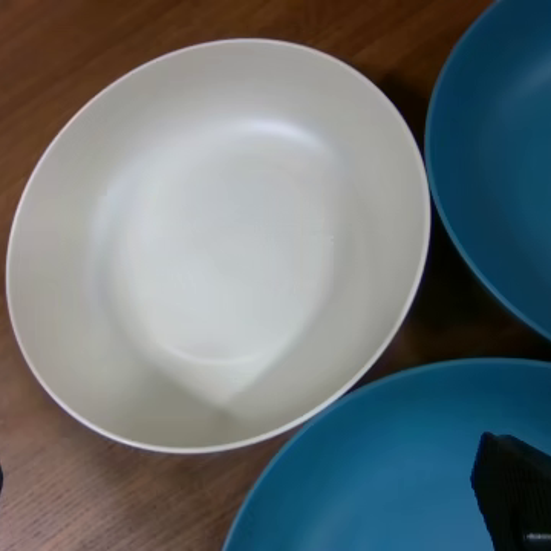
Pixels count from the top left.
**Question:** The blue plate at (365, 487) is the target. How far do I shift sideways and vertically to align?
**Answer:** Right 1.9 inches, down 3.8 inches

